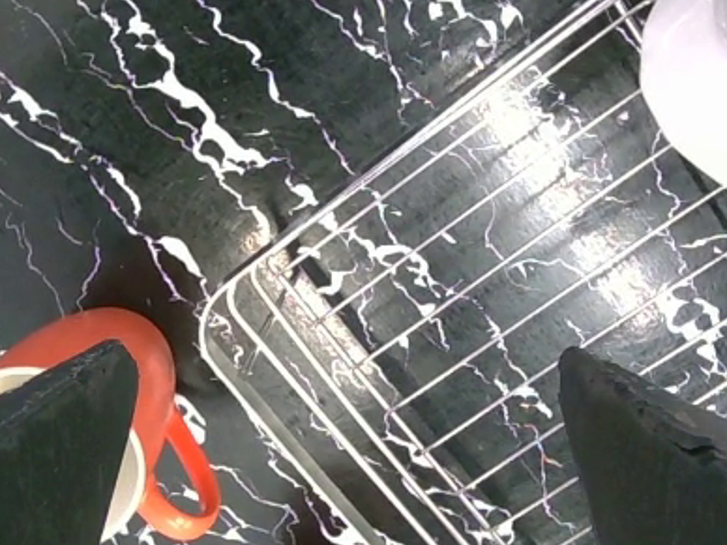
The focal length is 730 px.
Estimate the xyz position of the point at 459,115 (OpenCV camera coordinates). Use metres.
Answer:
(0.045, -0.073, 0.339)

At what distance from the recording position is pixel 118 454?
0.454 feet

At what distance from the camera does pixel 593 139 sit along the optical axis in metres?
0.35

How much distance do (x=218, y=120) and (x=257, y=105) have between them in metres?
0.02

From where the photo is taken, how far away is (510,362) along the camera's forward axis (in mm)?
386

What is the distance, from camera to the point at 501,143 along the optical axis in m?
0.35

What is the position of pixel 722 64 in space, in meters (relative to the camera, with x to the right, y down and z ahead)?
(0.120, -0.070, 0.243)

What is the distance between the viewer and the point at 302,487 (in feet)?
1.33

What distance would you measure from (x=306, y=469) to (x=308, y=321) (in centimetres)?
8.3

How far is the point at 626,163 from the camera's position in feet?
1.17

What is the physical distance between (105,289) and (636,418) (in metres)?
0.31

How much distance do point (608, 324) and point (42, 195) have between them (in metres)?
0.29

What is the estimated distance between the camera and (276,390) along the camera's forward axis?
1.272 feet

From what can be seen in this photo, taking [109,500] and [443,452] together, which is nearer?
[109,500]

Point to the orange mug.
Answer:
(147, 366)

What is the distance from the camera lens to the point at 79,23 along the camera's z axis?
33.2cm

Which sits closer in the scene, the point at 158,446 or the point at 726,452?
the point at 726,452

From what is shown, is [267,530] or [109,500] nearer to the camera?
[109,500]
